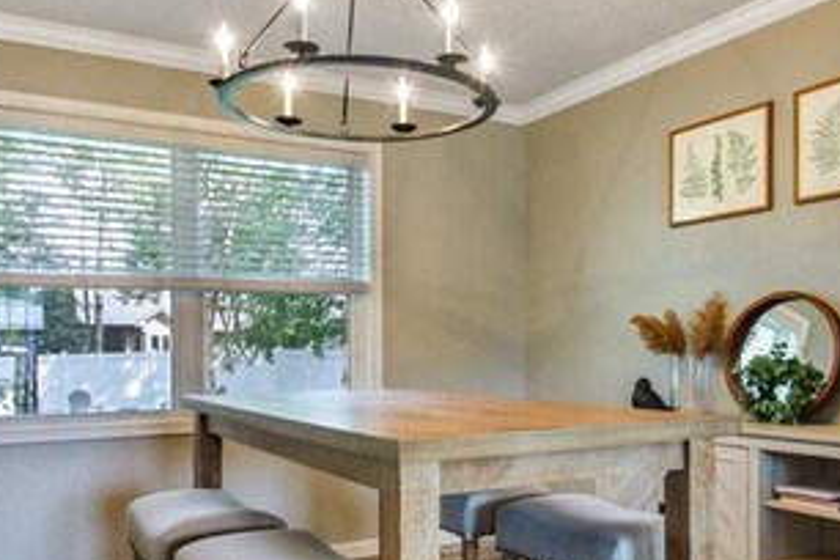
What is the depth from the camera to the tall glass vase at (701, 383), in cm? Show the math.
Edge pixels: (701, 356), (698, 410)
Actual span across the line of sight ≈ 23.5 cm
Span in the image = √((701 − 698)² + (410 − 356)²) = 54 px
Focal length ≈ 810 px
Depth = focal length × actual span / span in the image = 810 × 23.5 / 54 = 352.5 cm
